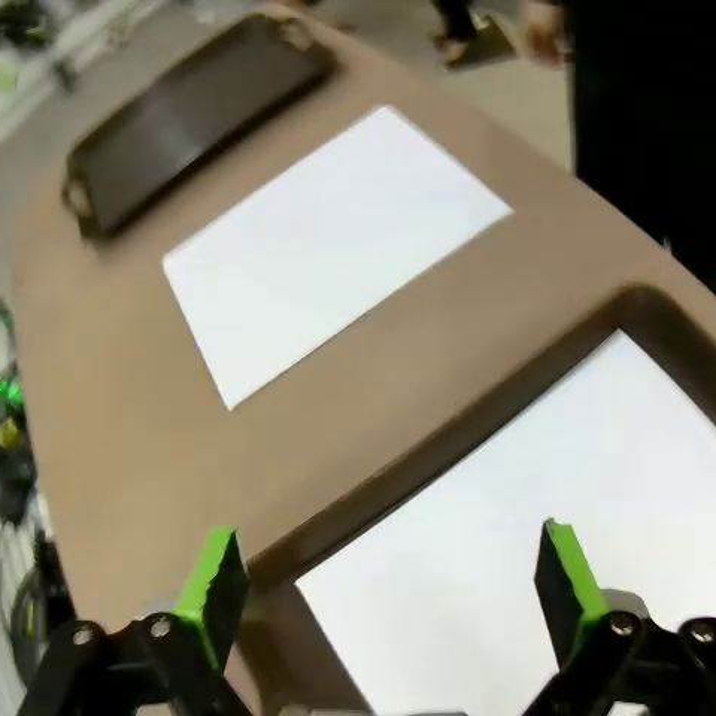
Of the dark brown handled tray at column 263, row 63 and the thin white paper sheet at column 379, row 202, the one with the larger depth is the dark brown handled tray.
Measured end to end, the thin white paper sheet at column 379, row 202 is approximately 29.8 centimetres.
